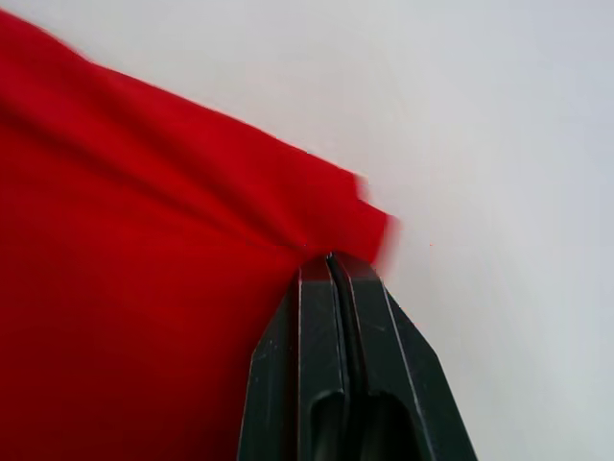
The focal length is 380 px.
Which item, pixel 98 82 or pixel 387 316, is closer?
pixel 387 316

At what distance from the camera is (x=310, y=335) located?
62 mm

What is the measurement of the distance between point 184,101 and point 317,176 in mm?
39

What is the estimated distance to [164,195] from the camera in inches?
3.64

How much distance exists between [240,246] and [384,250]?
0.121ft

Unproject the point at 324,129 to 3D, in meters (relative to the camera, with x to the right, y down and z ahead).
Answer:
(0.005, -0.027, 0.102)

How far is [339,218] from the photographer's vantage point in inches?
3.87

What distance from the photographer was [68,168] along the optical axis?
3.51 inches

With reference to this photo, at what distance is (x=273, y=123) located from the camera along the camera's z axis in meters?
0.099

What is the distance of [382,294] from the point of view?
69 mm

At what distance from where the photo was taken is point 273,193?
0.318 ft

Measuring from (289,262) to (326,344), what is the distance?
3.8 cm

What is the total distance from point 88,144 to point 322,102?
0.061 metres

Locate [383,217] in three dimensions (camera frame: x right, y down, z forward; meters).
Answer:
(0.020, -0.003, 0.098)

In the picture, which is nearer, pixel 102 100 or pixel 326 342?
pixel 326 342

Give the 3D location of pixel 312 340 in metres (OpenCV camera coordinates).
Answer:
(0.001, 0.018, 0.061)

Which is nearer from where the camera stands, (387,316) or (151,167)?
(387,316)

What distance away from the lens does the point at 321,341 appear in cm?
6.1

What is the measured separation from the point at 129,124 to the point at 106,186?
16 mm

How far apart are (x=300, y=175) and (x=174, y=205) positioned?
0.033 m

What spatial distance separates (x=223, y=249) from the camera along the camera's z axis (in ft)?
0.308
